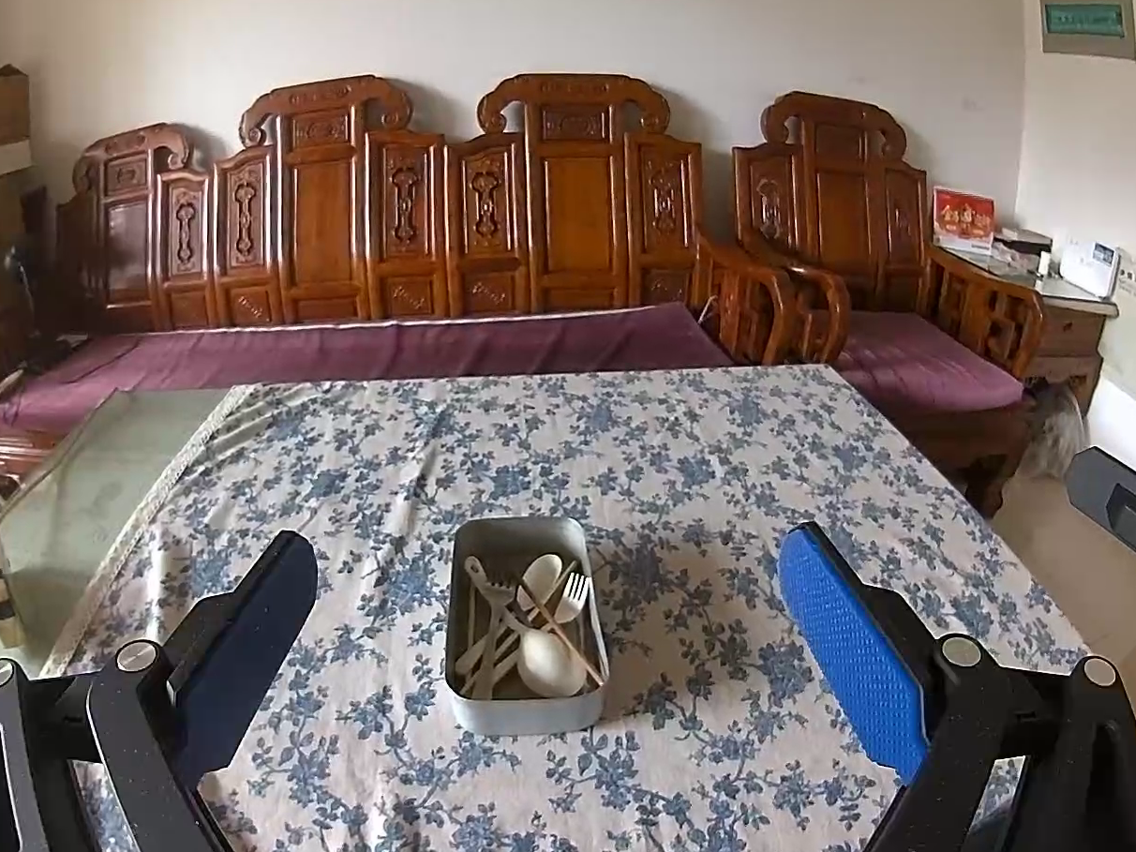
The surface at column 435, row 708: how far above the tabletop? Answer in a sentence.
The surface at column 435, row 708 is 0.0 centimetres above the tabletop.
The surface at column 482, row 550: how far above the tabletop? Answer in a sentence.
Relative to the tabletop, the height of the surface at column 482, row 550 is 2.2 centimetres.
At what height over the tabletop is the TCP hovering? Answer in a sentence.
The tool tip's height over the tabletop is 33.2 centimetres.
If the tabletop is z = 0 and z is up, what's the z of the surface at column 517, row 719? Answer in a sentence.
The surface at column 517, row 719 is 2.8 centimetres above the tabletop.
